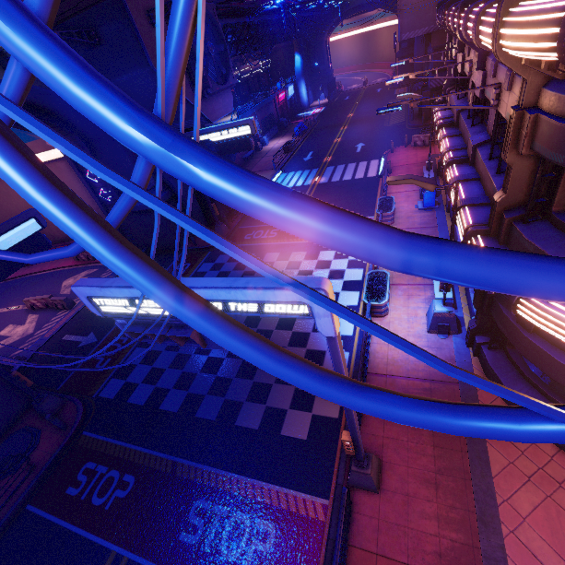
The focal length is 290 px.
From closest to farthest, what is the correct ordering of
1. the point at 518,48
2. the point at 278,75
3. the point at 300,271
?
the point at 518,48 < the point at 300,271 < the point at 278,75

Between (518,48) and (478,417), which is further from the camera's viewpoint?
(518,48)

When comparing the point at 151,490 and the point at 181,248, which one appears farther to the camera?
the point at 181,248

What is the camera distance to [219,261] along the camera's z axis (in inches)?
799

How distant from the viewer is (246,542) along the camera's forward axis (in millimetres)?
8092

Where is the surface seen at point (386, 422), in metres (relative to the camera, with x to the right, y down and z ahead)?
(3.33, 4.48, 9.33)

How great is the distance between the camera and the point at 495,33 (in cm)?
544

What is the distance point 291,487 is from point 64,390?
12.3 m

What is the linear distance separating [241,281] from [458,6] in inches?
440

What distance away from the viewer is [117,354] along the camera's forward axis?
1557 cm

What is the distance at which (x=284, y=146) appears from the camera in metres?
35.2

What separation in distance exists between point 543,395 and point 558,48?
827 cm

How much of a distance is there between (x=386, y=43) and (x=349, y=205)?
68.5 m

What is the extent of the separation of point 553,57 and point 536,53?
9.4 inches

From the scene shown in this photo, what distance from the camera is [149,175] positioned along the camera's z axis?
2.28 m

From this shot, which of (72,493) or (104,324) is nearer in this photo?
(72,493)

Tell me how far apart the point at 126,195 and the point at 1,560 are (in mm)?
13988

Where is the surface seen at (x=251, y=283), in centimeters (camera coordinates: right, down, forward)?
(-47, 2, 449)

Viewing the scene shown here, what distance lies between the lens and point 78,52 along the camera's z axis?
15.7 meters

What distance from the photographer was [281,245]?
1979cm

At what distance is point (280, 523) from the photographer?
8.22m

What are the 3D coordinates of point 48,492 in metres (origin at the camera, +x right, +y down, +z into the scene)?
(-8.42, 7.57, 10.71)

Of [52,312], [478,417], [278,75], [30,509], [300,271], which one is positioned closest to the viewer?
[478,417]
